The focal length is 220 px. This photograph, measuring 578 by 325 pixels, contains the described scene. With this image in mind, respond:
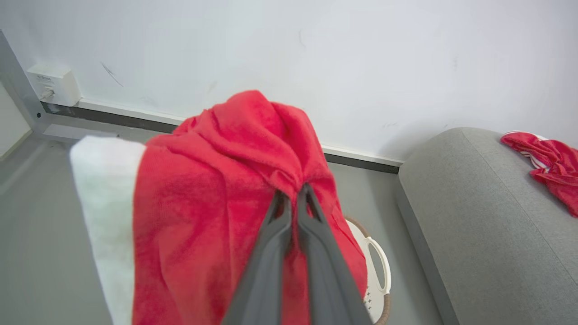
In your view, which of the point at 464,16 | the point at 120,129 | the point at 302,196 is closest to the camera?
the point at 302,196

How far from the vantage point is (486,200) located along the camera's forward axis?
454mm

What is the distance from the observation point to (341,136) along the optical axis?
0.753m

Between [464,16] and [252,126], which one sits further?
[464,16]

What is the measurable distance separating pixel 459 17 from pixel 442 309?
706mm

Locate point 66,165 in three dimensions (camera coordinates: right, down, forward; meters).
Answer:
(-0.573, -0.018, 0.544)

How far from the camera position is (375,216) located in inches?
28.56

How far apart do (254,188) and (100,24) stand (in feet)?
2.183

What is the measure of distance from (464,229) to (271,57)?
61.2 cm

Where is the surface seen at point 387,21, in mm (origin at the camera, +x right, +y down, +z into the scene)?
(230, -352, 500)

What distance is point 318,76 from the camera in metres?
0.594

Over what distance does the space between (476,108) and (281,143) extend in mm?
858

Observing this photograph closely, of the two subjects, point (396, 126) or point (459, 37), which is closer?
point (459, 37)

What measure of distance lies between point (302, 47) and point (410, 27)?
261mm

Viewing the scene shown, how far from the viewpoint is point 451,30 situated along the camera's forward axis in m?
0.515

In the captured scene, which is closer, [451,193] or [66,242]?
[66,242]

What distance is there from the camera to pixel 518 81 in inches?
24.04

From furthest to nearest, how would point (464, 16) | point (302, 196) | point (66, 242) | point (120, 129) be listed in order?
point (120, 129) > point (464, 16) > point (66, 242) > point (302, 196)

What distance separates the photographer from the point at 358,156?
2.668 feet

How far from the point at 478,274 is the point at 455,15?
0.579 meters

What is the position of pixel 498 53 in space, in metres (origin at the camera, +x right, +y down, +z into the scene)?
(0.558, -0.316, 0.553)

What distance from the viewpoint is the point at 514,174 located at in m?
0.456

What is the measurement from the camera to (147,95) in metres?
0.614
